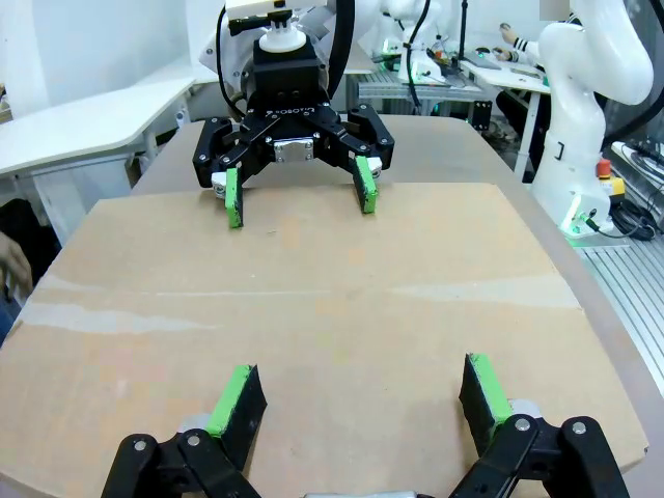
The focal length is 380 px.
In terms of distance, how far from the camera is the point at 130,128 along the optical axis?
29.07 inches

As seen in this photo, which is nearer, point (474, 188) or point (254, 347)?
point (254, 347)

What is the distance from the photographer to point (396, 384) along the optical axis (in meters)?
0.156

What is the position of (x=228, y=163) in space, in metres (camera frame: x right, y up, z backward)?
(-0.073, 0.065, -0.256)

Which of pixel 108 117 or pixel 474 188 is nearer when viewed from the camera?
pixel 474 188

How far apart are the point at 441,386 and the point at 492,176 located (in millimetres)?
452

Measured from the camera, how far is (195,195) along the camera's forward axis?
11.28 inches

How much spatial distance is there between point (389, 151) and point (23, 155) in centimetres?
93.6

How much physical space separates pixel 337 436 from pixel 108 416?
4.05 inches

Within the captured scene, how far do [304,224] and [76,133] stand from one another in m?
0.857

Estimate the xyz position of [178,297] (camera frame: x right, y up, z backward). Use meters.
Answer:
(-0.086, -0.024, -0.199)

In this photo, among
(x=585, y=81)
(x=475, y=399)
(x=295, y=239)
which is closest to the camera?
(x=475, y=399)

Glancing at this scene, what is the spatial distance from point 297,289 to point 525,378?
12.6cm

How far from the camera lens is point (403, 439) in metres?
0.135

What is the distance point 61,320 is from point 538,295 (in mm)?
281

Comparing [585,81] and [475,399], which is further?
[585,81]

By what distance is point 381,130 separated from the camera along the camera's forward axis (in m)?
0.280

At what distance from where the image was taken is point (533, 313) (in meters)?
0.183

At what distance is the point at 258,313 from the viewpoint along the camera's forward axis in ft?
0.625

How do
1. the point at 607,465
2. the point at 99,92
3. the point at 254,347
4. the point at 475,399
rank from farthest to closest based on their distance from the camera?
the point at 99,92
the point at 254,347
the point at 475,399
the point at 607,465

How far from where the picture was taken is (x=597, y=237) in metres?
0.619

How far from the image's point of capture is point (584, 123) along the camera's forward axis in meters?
0.522

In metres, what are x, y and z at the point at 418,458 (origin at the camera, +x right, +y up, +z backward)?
(0.034, -0.079, -0.128)
